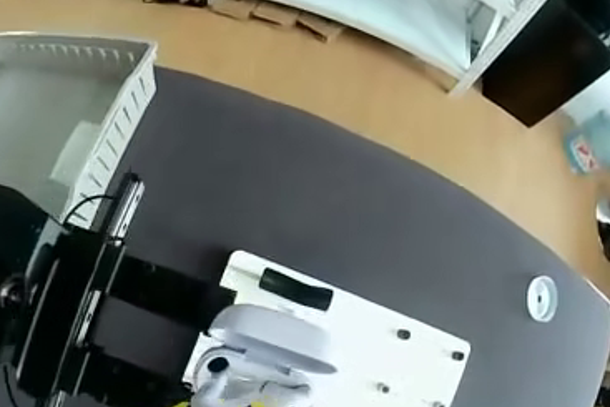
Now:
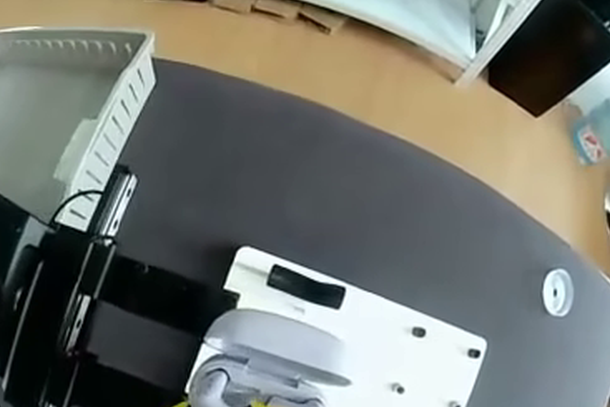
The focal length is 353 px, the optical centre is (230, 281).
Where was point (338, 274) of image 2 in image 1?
[326, 278]
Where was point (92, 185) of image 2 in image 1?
[94, 188]
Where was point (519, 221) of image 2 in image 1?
[504, 230]
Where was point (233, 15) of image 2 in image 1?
[231, 22]
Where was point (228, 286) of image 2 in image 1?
[224, 285]
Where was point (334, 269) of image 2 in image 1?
[323, 273]
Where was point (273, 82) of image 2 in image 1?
[269, 89]
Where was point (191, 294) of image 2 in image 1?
[194, 291]
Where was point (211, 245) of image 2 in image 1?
[208, 248]
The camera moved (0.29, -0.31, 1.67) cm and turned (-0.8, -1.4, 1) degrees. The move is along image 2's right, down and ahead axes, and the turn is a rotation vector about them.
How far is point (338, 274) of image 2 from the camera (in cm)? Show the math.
In image 1: (326, 278)
Lens distortion: small
With the camera's turn undone = (326, 278) rotated by (0.8, 1.4, -1) degrees = (335, 271)
Parallax in x = 335 − 338 = -3 px, too small to triangulate
Estimated depth ≈ 33.0 cm
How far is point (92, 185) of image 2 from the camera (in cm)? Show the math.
In image 1: (94, 188)
Lens distortion: too large to triangulate
Estimated depth ≈ 31.6 cm
